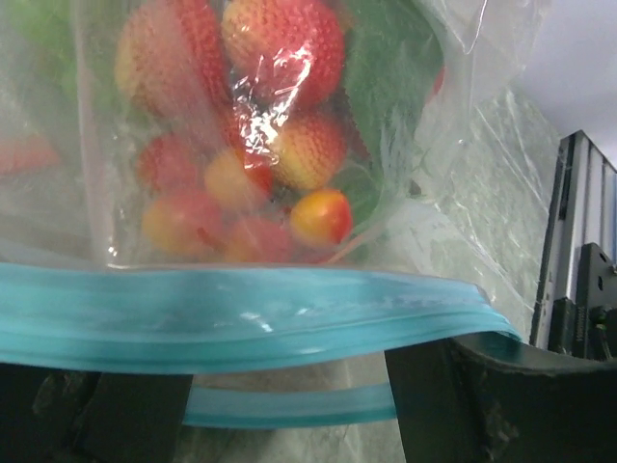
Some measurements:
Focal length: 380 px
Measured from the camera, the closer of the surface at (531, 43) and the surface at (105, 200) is the surface at (105, 200).
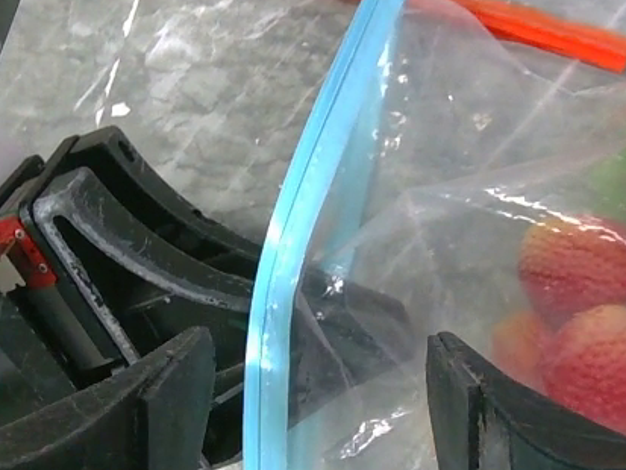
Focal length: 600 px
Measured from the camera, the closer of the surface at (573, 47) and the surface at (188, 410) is the surface at (188, 410).
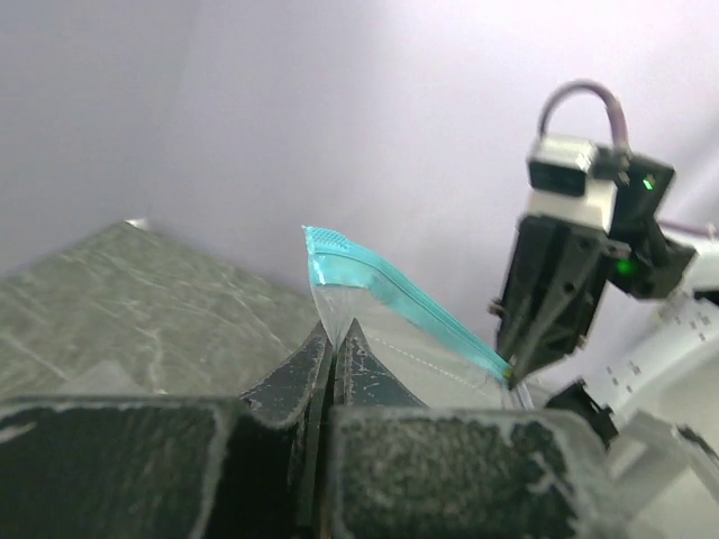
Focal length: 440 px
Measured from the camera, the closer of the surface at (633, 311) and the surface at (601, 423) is the surface at (601, 423).
